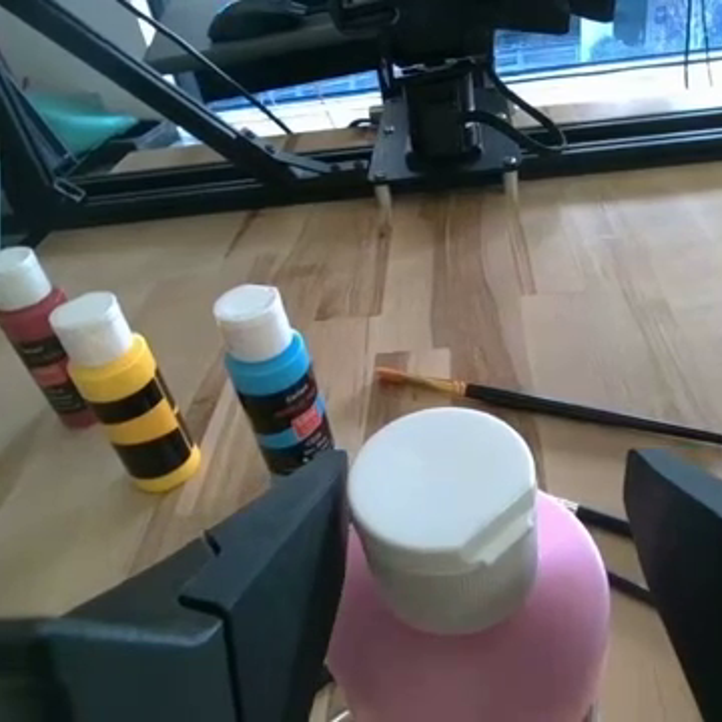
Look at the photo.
With one ping from a sonar on the camera, would it pick up the echo off the yellow bottle seen at (115, 372) before the one off the white cap seen at (446, 470)?
no
Suppose the yellow bottle seen at (115, 372) is pushed on its left side, camera view. Does it slide toward the pink bottle seen at (472, 618)?
yes
If the pink bottle seen at (472, 618) and the yellow bottle seen at (115, 372) were towed in a line straight toward the camera, would the yellow bottle seen at (115, 372) be in front?
no
Seen by the camera, which item is not farther left, the yellow bottle seen at (115, 372) or the white cap seen at (446, 470)?
the white cap
Suppose a half-photo thumbnail must exclude the pink bottle seen at (472, 618). Which half, left or right, should it show?
left
